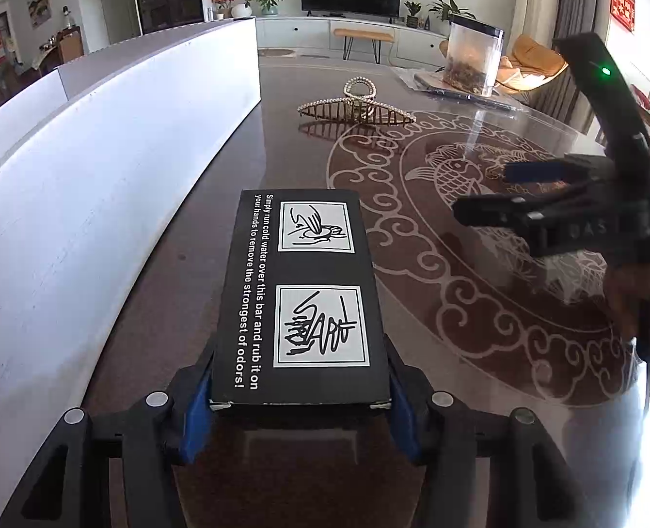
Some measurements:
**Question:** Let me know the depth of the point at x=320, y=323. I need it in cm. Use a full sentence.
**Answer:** From the lens, the point at x=320, y=323 is about 9.9 centimeters away.

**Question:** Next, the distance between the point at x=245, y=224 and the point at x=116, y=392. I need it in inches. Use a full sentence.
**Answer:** From the point at x=245, y=224 to the point at x=116, y=392 it is 4.0 inches.

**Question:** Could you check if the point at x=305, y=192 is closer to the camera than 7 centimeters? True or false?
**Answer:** False.

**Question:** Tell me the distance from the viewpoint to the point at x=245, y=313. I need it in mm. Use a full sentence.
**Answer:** From where the picture was taken, the point at x=245, y=313 is about 99 millimeters away.

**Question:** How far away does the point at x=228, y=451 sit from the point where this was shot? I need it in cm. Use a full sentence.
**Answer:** The camera sees the point at x=228, y=451 at a depth of 9.8 centimeters.

